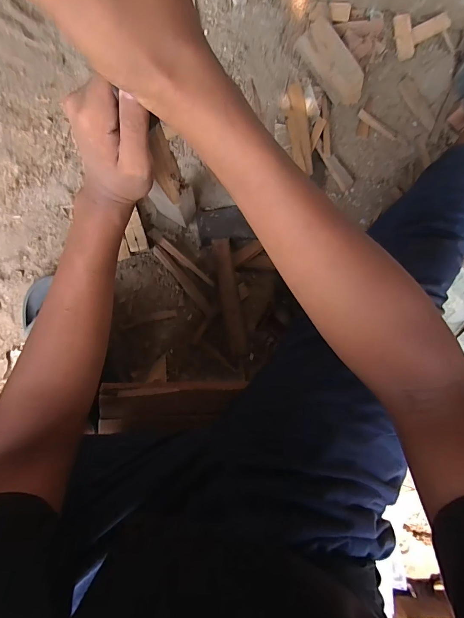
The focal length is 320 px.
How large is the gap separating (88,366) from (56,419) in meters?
0.049

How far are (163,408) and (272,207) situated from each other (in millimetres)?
337

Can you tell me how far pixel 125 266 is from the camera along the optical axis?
0.566m

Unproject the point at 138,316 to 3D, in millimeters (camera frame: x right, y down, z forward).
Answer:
(-165, 13, 566)

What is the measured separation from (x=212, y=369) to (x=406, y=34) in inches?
27.63

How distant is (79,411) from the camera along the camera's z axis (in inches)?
11.29

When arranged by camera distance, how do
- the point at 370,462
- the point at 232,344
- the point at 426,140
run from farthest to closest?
the point at 426,140 → the point at 232,344 → the point at 370,462

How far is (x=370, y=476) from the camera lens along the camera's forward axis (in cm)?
35.1

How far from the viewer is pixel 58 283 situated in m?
0.278

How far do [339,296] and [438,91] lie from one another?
0.665m

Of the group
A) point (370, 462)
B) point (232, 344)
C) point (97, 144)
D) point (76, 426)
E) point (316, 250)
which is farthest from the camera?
point (232, 344)

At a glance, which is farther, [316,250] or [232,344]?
[232,344]

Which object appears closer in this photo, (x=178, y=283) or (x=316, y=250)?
(x=316, y=250)

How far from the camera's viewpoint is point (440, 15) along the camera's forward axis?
1.859ft

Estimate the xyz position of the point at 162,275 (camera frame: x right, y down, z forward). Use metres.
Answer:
(-0.122, -0.058, 0.565)

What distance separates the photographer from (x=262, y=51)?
565 millimetres

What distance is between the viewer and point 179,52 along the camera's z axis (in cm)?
13.9

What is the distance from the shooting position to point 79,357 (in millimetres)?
280

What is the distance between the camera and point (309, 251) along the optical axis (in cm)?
18.5

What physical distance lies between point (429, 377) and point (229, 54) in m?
0.623

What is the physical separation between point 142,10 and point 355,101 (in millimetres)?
593

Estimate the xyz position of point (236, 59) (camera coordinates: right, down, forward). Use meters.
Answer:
(0.008, -0.440, 0.566)

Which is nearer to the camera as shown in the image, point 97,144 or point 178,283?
point 97,144
